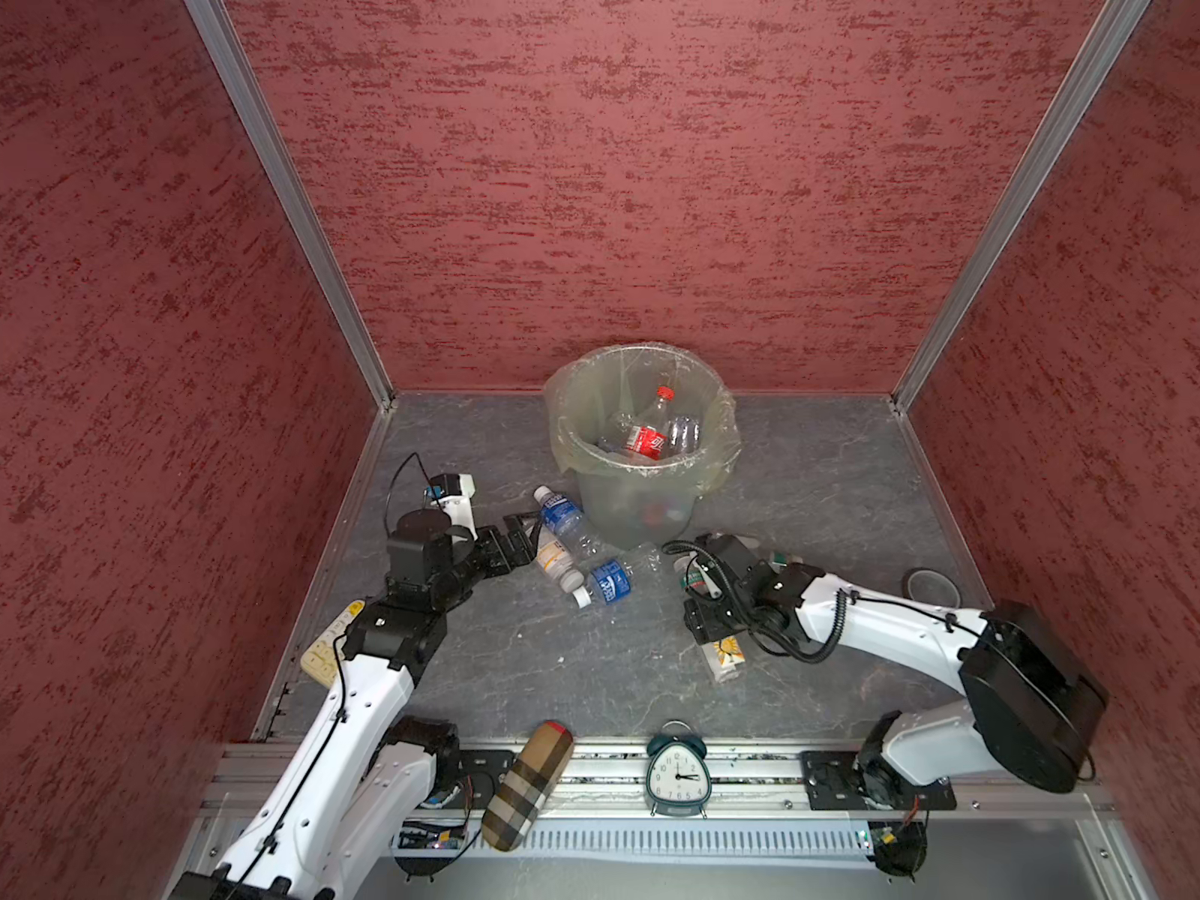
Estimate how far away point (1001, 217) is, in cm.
91.5
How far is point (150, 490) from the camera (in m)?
0.66
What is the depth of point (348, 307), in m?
1.07
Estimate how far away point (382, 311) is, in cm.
110.7
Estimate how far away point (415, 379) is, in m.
1.26
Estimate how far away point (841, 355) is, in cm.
118.1
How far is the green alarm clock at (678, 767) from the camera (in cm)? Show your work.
Opposite edges: (646, 767), (709, 767)
Actual size ≈ 8.4 cm
Size in the image = 709 − 646 = 63 px
Focal length ≈ 540 px
Depth = focal length × actual size / size in the image = 540 × 8.4 / 63 = 72.0 cm
